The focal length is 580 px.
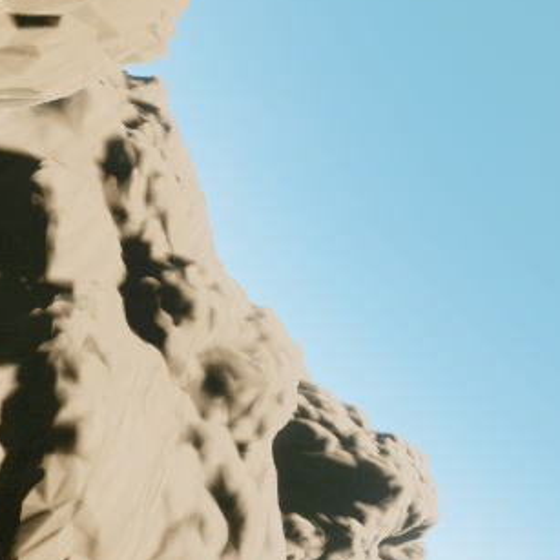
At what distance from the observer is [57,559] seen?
19.7m

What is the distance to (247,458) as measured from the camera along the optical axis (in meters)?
30.5

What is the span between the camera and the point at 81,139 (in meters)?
35.8

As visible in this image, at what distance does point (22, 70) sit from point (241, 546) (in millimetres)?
20483

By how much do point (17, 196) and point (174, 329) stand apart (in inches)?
380

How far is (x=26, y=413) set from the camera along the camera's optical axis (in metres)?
22.4

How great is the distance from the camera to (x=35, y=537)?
63.6 feet

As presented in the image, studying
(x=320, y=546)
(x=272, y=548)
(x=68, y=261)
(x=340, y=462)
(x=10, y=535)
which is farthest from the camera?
(x=340, y=462)

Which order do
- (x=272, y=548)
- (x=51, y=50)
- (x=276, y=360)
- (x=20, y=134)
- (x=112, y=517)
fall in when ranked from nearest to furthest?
(x=51, y=50), (x=112, y=517), (x=272, y=548), (x=20, y=134), (x=276, y=360)

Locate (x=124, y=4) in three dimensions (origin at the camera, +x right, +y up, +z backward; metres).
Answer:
(-3.79, 6.75, -16.62)

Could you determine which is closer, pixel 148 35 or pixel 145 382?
pixel 148 35

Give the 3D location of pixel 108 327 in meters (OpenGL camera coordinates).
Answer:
(-7.81, -2.46, -28.15)

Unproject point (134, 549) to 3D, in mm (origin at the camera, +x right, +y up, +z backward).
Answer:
(-5600, -10500, -21960)

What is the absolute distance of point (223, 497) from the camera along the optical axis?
90.5 ft

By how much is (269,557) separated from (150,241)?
19.9 m

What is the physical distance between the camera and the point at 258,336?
3817 centimetres

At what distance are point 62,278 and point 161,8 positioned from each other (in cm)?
1421

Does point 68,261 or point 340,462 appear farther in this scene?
point 340,462

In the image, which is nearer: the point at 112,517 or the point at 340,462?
the point at 112,517

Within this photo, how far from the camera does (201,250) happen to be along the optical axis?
42.4m

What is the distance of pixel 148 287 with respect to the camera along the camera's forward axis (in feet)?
113

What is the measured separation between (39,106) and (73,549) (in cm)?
2414

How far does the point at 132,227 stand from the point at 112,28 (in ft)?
67.2
